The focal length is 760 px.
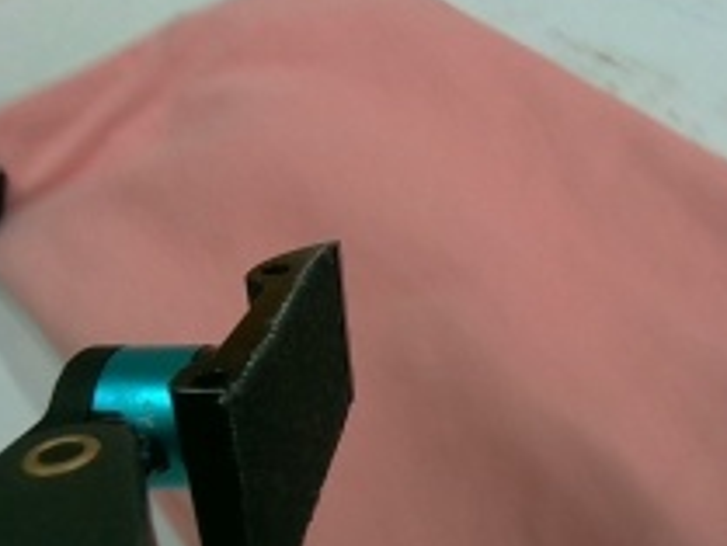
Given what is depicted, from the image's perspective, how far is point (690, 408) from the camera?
0.505 feet

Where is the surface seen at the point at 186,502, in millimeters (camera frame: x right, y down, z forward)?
(-37, 50, 171)

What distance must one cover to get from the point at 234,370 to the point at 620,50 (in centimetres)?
21.7

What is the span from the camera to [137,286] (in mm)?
209

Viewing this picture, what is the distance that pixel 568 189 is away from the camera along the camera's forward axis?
197 mm

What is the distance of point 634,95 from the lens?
0.758 ft

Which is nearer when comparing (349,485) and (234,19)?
(349,485)

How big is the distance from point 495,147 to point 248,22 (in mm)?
104

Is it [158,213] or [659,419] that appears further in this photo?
[158,213]

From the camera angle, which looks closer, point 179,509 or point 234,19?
point 179,509

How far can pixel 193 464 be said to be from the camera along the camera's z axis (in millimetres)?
70

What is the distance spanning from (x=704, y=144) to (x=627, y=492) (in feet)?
0.38

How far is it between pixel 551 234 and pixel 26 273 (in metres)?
0.14

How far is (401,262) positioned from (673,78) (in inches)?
4.59

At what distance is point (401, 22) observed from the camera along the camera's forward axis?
0.26 m

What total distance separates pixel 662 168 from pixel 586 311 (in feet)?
0.17

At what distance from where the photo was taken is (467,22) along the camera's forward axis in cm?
25.3

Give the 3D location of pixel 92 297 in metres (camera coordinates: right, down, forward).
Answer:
(-0.069, 0.006, 0.211)

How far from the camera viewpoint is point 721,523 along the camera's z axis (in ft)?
0.46

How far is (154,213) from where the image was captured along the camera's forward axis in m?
0.22

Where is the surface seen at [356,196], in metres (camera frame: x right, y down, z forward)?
(-0.001, -0.020, 0.204)

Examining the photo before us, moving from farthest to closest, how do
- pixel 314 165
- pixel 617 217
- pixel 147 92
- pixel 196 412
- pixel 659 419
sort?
pixel 147 92 > pixel 314 165 > pixel 617 217 > pixel 659 419 > pixel 196 412

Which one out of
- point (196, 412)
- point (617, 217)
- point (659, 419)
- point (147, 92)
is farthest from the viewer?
point (147, 92)
